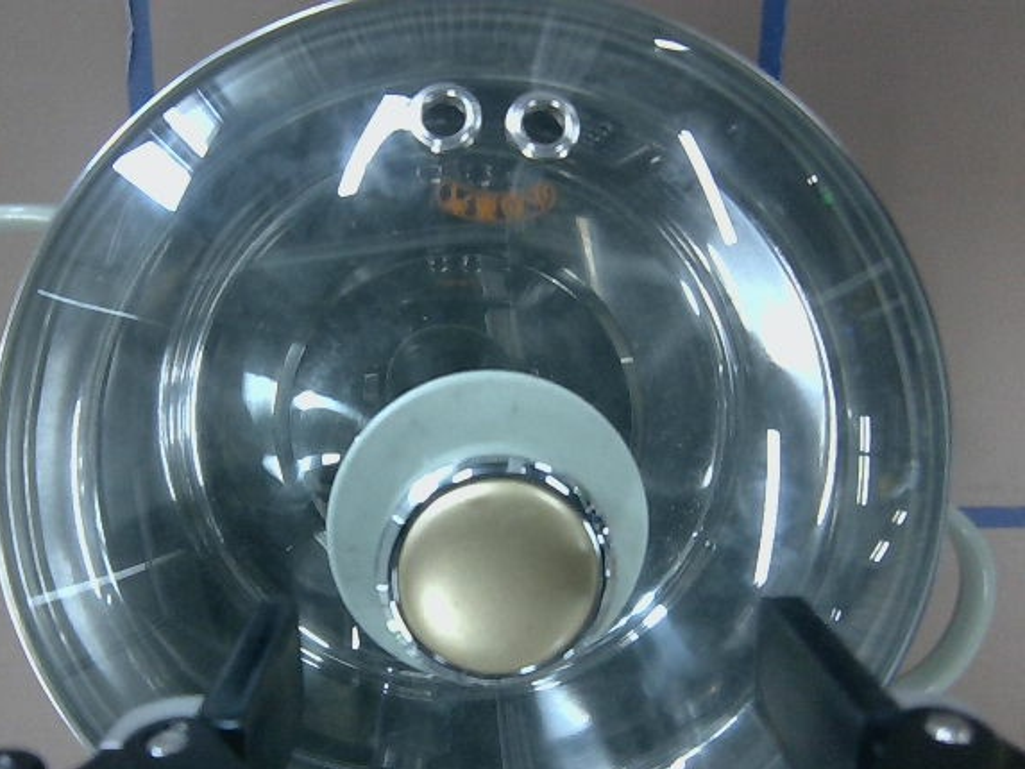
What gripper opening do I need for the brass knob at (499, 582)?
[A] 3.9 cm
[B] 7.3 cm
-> [A]
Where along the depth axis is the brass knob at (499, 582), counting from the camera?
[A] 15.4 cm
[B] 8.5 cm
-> [A]
